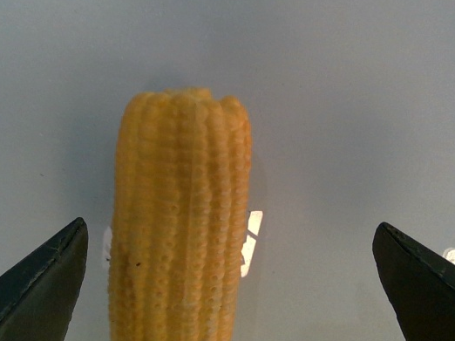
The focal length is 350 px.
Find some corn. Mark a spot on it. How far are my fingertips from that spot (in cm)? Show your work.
Where the fingertips would meet: at (228, 232), depth ≈ 10.0 cm
Corn: at (185, 141), depth ≈ 11.1 cm
Forward = object depth - fingertip depth = 11.1 - 10.0 = 1.1 cm
Right of the fingertips ≈ -1.3 cm
Down from the fingertips ≈ -2.7 cm
Distance = sqrt(forward^2 + right^2 + down^2) = sqrt(1.1^2 + (-1.3)^2 + (-2.7)^2) = 3.2 cm
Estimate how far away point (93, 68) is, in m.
0.158
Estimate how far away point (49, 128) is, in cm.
16.0
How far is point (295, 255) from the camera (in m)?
0.164
